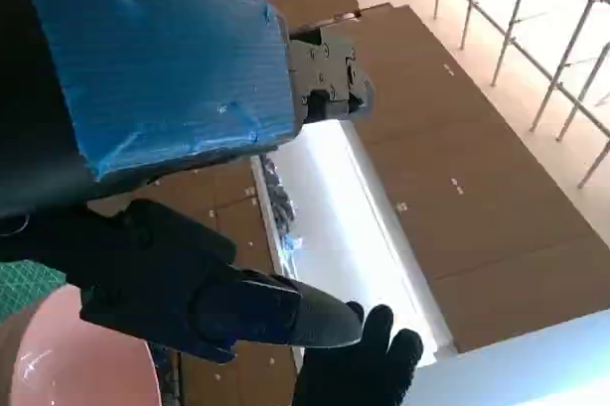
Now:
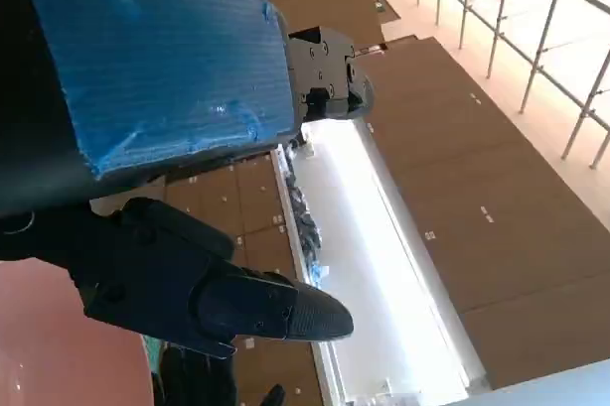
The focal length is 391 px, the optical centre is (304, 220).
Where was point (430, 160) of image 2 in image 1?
[403, 131]
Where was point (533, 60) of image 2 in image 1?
[505, 31]
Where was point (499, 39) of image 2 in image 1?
[473, 8]
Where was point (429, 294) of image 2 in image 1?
[401, 264]
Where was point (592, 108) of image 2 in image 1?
[560, 81]
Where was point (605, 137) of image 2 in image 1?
[571, 110]
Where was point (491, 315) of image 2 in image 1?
[459, 283]
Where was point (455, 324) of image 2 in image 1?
[425, 292]
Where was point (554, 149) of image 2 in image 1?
[523, 121]
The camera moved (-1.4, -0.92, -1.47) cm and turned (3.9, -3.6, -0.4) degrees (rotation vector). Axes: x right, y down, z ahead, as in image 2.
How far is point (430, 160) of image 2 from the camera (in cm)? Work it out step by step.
Match in image 1: (403, 131)
Lens distortion: small
Corrected for the turn = (403, 131) rotated by (-3.9, 3.6, 0.4) degrees = (429, 158)
Parallax in y = 158 - 160 = -2 px, too small to triangulate
Depth by eye ≈ 249.4 cm
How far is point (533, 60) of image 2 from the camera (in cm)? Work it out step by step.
Match in image 1: (505, 31)
Lens distortion: small
Corrected for the turn = (505, 31) rotated by (-3.9, 3.6, 0.4) degrees = (532, 58)
Parallax in y = 58 - 60 = -2 px, too small to triangulate
Depth by eye ≈ 309.3 cm
